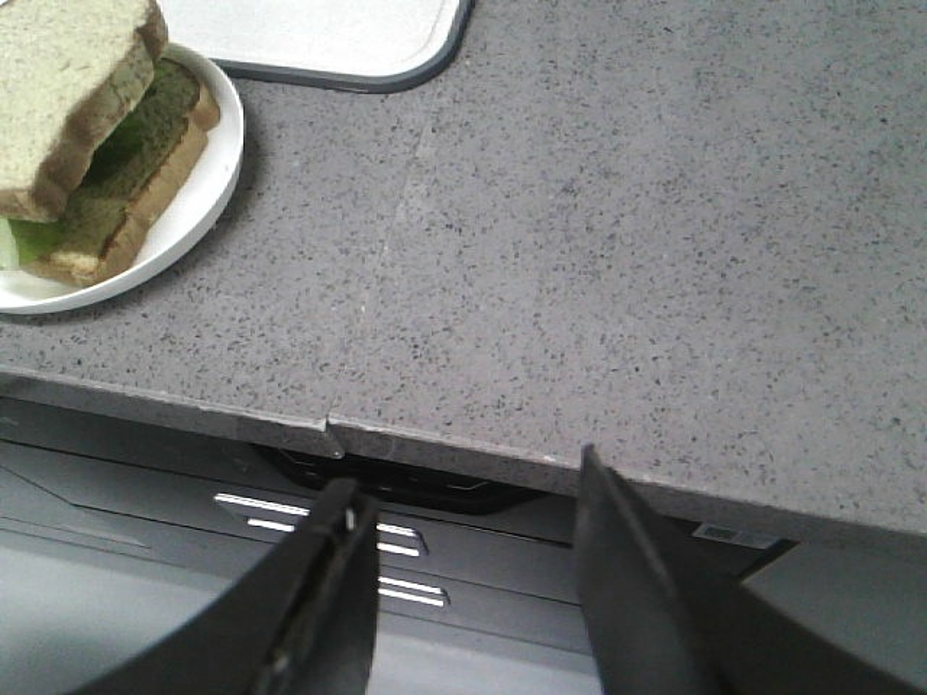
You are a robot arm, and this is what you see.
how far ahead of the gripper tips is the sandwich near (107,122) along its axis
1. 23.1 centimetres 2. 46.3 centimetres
1

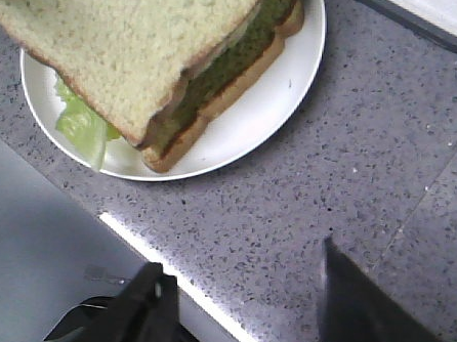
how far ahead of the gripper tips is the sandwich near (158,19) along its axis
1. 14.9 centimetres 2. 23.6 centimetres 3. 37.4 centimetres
1

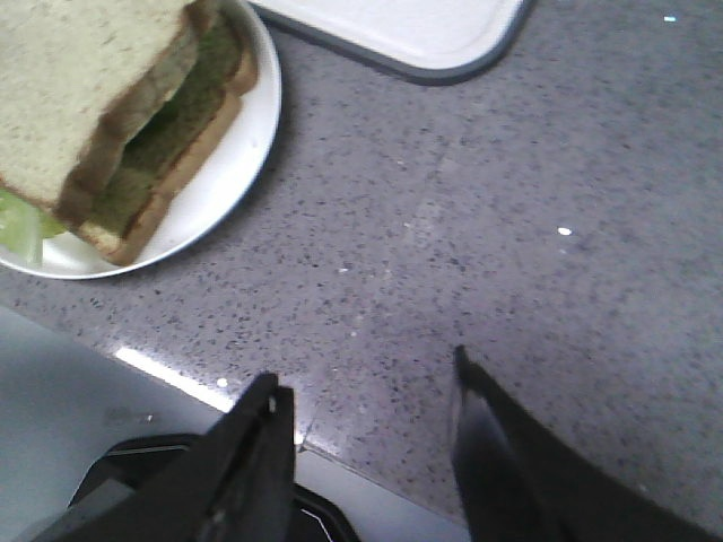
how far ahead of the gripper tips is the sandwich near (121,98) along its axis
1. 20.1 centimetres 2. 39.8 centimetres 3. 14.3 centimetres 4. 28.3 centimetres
3

